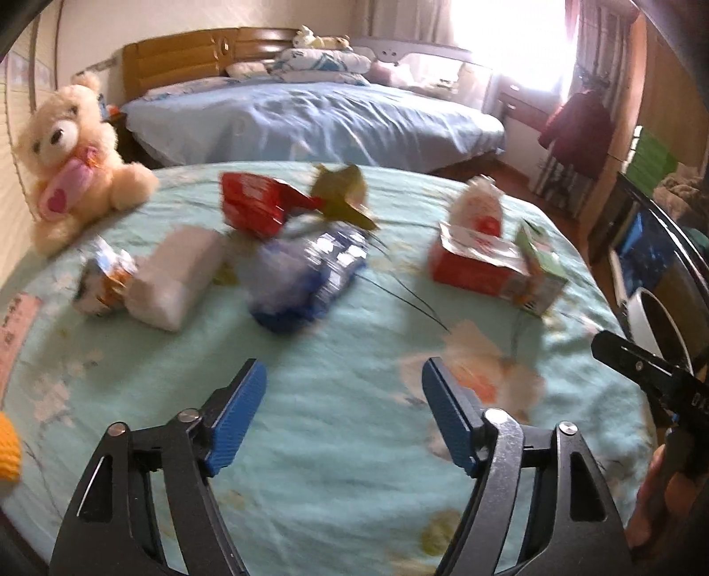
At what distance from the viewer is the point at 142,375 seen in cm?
13.3

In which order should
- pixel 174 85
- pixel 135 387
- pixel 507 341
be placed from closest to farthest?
pixel 135 387
pixel 507 341
pixel 174 85

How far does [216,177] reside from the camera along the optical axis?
0.317 meters

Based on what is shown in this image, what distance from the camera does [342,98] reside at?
0.516 m

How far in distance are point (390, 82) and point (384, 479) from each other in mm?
2418

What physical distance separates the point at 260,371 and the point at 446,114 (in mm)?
1081

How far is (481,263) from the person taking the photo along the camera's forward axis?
19.7 centimetres

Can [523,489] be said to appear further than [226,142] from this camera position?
No

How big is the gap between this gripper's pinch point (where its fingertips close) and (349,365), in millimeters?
29

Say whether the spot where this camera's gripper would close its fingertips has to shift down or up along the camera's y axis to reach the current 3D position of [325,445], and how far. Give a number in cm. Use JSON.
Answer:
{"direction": "down", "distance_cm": 4.4}

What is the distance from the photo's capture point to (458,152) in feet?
2.984

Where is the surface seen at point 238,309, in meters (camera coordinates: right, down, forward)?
(-0.070, 0.012, 0.177)

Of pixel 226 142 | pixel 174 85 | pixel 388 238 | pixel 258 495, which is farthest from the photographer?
pixel 174 85

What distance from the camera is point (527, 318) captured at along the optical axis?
0.196 metres

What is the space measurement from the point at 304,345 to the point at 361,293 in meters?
0.060

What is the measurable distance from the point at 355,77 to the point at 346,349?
1901 mm

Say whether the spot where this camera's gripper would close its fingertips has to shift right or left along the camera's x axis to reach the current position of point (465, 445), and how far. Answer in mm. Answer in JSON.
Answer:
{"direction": "right", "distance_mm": 36}

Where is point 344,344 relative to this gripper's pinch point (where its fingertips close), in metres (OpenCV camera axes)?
(0.002, -0.002, 0.037)

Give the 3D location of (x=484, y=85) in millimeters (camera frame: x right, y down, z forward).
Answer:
(972, -1401, 1269)

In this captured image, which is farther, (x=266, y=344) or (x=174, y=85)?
(x=174, y=85)

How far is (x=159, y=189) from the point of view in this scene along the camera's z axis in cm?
29.6

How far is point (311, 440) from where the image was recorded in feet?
0.408

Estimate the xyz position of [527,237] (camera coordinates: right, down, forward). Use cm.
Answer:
(17.0, -4.9, 20.6)

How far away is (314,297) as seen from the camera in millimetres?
152

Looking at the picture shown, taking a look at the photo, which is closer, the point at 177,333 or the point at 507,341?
the point at 177,333

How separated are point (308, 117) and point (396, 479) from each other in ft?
1.792

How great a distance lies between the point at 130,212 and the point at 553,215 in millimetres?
2404
